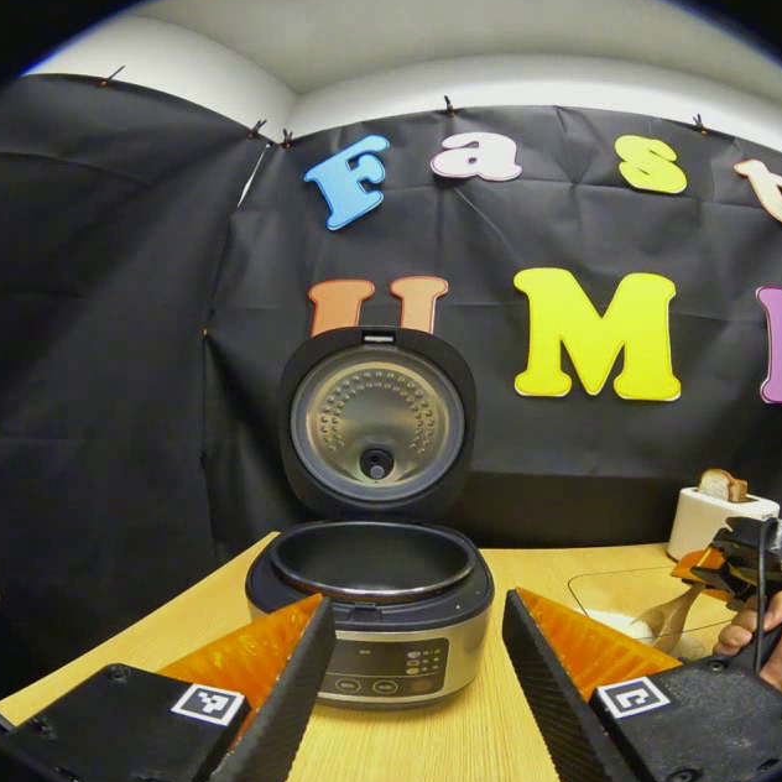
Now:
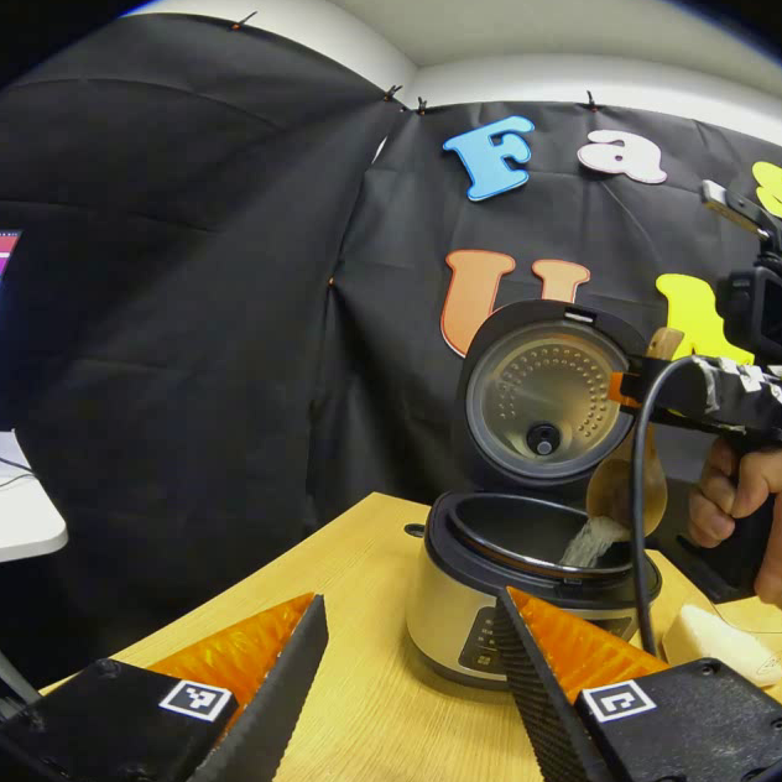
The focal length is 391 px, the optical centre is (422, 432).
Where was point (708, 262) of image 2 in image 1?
[568, 250]
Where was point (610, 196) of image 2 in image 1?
[464, 201]
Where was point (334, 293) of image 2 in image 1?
[209, 343]
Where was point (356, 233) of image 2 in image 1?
[225, 279]
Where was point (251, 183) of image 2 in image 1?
[121, 244]
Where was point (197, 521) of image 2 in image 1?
[121, 578]
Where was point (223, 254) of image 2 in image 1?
[101, 318]
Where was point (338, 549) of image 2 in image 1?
[225, 592]
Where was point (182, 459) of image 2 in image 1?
[95, 521]
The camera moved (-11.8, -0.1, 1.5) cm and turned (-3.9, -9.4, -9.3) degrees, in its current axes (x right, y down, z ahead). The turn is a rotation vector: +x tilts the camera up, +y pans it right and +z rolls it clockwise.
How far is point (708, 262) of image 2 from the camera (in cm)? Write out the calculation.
Match in image 1: (568, 250)
Lens distortion: too large to triangulate
Estimated depth ~ 58.8 cm
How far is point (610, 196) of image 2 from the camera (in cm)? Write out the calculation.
Match in image 1: (464, 201)
Lens distortion: too large to triangulate
Estimated depth ~ 67.9 cm
